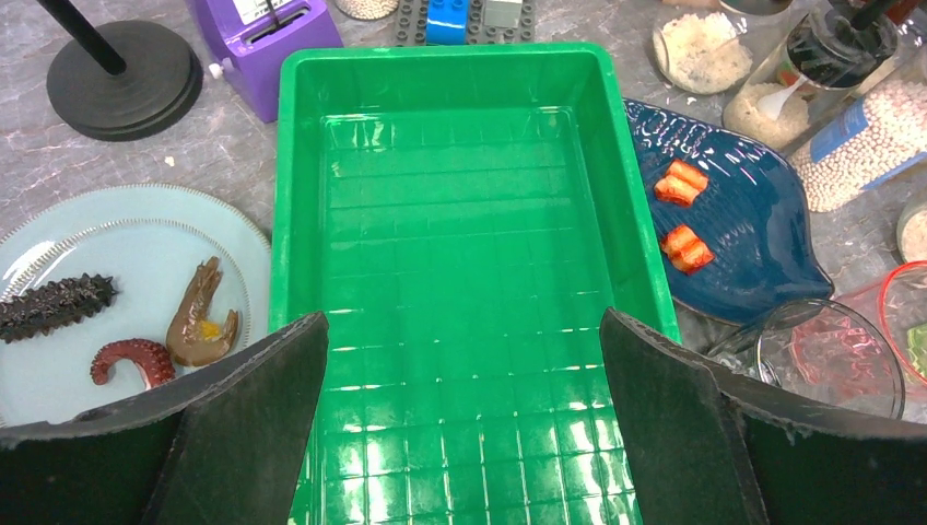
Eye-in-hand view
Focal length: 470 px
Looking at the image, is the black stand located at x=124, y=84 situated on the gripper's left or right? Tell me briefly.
Going by the photo, left.
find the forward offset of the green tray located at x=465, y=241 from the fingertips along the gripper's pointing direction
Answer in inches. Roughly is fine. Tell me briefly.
Around 6 inches to go.
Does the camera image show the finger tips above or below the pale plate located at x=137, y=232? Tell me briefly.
The finger tips appear below the pale plate located at x=137, y=232 in the camera image.
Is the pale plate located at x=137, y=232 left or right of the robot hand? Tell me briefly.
Left for the pale plate located at x=137, y=232.
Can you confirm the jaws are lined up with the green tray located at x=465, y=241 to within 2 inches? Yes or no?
No
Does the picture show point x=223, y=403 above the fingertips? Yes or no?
No.
